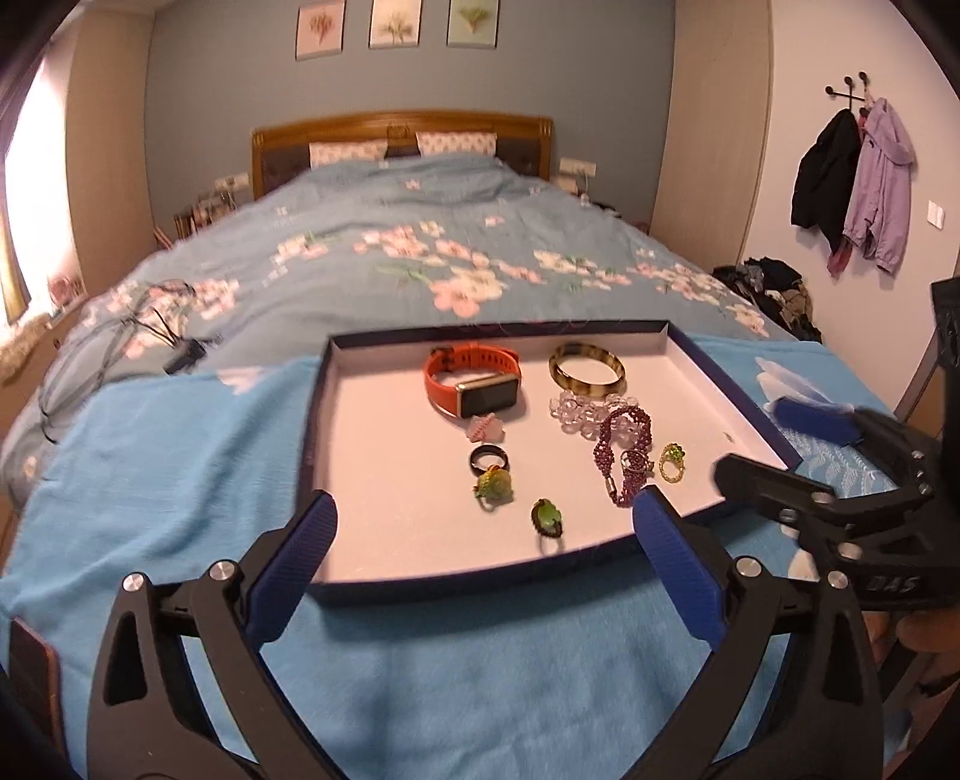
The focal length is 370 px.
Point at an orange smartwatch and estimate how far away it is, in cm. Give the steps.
Pixel: (488, 393)
Endpoints: (425, 386), (520, 373)
Apparent span = sqrt((520 - 425)^2 + (386 - 373)^2) = 96 px
Physical span: about 6.1 cm
Distance from the camera = focal length * physical span / apparent span = 370 * 6.1 / 96 = 23.5 cm
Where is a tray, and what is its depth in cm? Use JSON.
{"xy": [414, 534], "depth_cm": 16.9}
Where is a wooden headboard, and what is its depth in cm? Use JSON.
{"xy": [525, 139], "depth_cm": 178.7}
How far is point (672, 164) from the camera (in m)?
1.92
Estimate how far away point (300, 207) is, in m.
1.14
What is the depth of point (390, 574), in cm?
15.1
